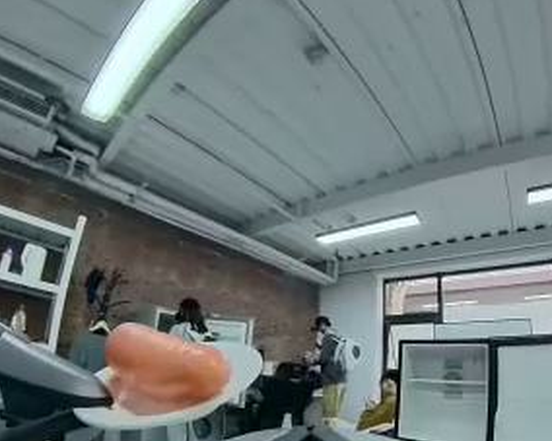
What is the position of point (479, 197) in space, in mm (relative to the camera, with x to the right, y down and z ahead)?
(1996, -308, 2556)

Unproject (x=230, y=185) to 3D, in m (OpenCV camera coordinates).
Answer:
(-0.479, -0.371, 3.136)

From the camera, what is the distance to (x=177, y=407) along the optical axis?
0.14 meters

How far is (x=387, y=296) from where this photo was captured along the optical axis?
4129 mm

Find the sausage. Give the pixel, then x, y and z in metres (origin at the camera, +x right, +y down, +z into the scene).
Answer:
(164, 362), at (-0.069, 0.082, 0.158)

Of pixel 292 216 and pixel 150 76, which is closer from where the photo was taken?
pixel 150 76

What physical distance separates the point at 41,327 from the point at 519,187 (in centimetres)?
439.3

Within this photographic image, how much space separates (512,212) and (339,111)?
7.422 feet

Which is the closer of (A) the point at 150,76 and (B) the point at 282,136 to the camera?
(A) the point at 150,76

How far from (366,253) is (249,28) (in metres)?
3.46

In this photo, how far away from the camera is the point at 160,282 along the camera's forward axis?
2.90 meters

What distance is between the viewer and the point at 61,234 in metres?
1.89

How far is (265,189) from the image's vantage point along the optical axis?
3.10 m

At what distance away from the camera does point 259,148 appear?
2.56m

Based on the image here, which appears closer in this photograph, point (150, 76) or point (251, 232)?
point (150, 76)

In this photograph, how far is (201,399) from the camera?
14.1 cm

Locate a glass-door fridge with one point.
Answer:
(498,397)

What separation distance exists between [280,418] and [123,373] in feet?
8.72

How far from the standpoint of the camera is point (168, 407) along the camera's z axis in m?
0.14
